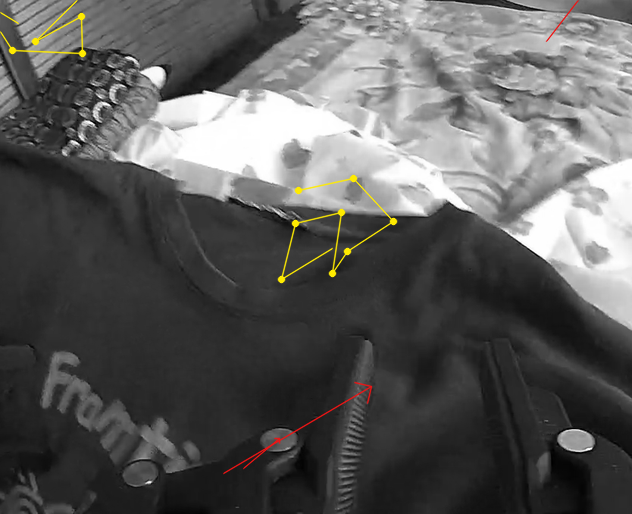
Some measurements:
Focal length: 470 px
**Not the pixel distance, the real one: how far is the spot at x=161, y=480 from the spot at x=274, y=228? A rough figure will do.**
about 239mm

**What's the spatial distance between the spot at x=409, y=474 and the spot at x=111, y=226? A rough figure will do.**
about 255mm

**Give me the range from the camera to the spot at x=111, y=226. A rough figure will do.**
about 323mm

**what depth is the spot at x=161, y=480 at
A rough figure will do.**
about 73mm

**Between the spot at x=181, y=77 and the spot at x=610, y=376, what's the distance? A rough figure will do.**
about 1180mm

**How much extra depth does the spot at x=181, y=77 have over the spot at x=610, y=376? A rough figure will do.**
about 950mm

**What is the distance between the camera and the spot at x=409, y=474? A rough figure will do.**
about 187mm

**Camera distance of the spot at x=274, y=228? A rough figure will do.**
about 306mm

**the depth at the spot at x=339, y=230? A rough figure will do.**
about 290mm

